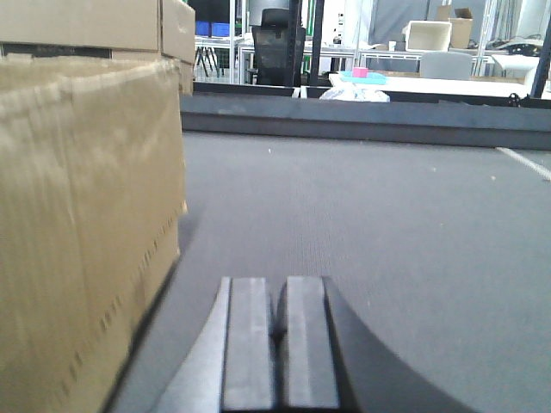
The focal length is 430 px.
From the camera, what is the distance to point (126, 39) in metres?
0.893

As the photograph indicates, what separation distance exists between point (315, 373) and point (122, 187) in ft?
0.695

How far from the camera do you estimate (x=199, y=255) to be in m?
0.463

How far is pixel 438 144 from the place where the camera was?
0.949 metres

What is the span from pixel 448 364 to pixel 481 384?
2.5cm

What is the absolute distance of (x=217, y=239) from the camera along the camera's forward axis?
49.8 centimetres

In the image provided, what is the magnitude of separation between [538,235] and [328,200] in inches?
10.42

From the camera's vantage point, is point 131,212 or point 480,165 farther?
point 480,165

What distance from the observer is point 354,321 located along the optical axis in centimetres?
9.5

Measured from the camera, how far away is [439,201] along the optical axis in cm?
62.5

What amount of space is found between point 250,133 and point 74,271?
77.0 centimetres

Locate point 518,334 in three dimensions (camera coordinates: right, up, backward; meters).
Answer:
(0.200, -0.117, -0.355)

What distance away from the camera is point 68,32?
87.7 centimetres

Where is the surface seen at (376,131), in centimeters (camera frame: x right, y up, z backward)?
(22.2, 13.6, -94.5)

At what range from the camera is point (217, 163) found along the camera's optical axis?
0.768 metres

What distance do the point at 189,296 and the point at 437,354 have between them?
8.39 inches

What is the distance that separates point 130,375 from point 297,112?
28.20 inches

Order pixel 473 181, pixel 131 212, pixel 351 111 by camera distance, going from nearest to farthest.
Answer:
pixel 131 212 → pixel 473 181 → pixel 351 111

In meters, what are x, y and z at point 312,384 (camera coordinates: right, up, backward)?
(0.007, -0.035, -0.079)

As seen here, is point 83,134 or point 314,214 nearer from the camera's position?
point 83,134

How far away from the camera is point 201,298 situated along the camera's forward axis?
39.0 cm

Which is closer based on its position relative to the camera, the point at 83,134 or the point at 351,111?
the point at 83,134

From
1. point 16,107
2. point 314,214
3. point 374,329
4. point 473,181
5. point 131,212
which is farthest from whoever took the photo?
point 473,181
